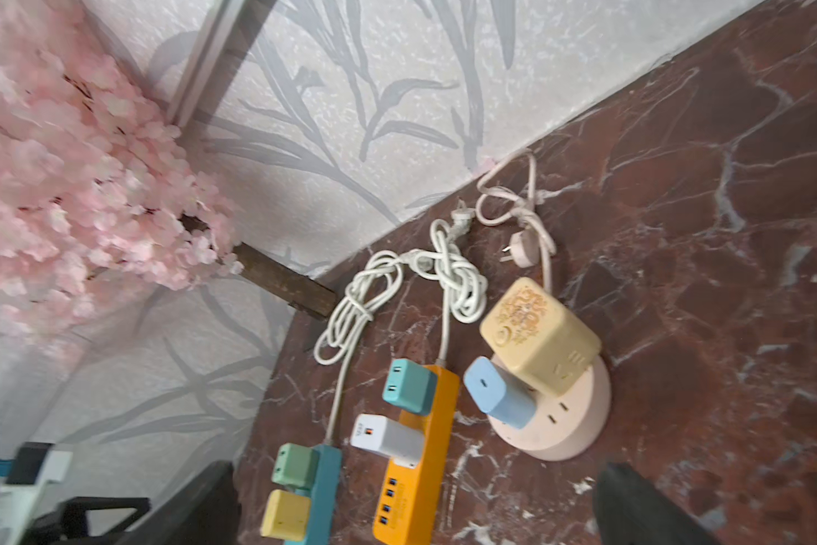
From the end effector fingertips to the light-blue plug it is 0.198 metres.
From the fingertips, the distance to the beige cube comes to 0.181 metres.
